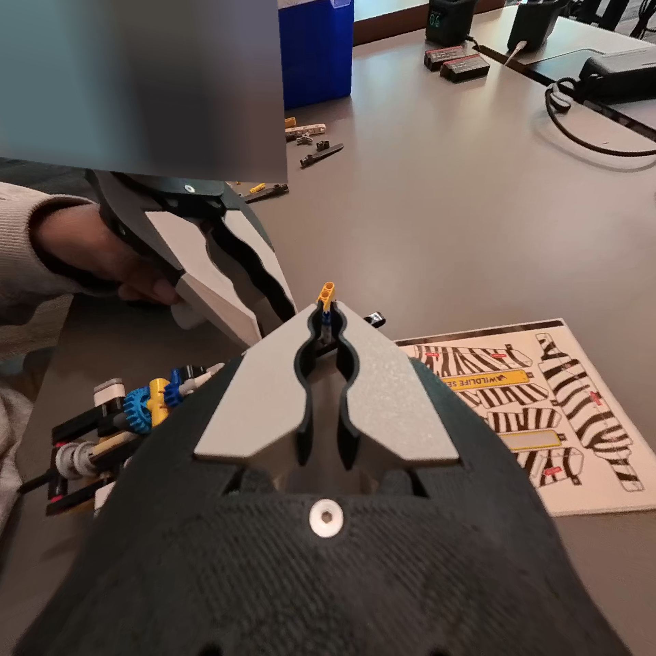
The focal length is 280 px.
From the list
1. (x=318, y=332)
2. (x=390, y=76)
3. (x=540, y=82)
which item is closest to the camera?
(x=318, y=332)

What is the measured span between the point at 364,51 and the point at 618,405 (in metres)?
0.681

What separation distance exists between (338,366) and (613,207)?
287 millimetres

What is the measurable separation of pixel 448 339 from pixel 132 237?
0.643 ft

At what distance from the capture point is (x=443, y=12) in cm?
45.1

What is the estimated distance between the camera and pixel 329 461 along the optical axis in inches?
6.22

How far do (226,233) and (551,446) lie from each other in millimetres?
230

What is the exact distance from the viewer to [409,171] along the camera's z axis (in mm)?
298

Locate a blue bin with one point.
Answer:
[316,53]

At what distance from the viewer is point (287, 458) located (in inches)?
2.78

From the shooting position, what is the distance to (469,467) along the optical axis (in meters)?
0.062

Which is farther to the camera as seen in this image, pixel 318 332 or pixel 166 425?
pixel 318 332

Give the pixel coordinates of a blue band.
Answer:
(327, 314)

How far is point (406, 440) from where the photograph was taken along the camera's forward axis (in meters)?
0.068

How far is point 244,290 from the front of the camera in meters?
0.208

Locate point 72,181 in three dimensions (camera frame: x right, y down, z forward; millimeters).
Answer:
(-1549, -891, 1672)

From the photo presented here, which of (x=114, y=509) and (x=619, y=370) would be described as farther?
(x=619, y=370)

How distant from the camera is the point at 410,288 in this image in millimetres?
216

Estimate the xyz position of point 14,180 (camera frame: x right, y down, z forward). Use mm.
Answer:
(-2346, -1103, 2059)

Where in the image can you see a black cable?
(579, 142)

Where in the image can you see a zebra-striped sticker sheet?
(532,408)
